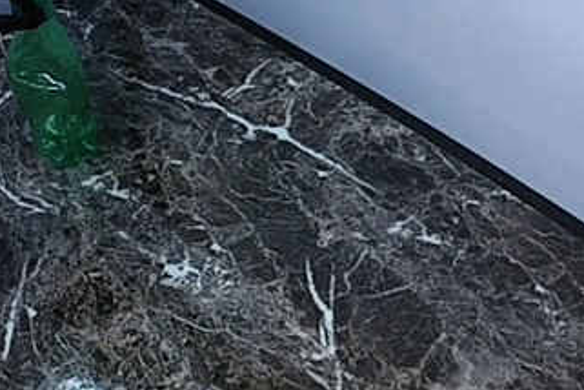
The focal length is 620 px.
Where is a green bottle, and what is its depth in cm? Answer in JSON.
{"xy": [46, 73], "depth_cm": 46.2}
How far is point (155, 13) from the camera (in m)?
0.68
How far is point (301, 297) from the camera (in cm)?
42.8
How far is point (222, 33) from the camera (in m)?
0.65
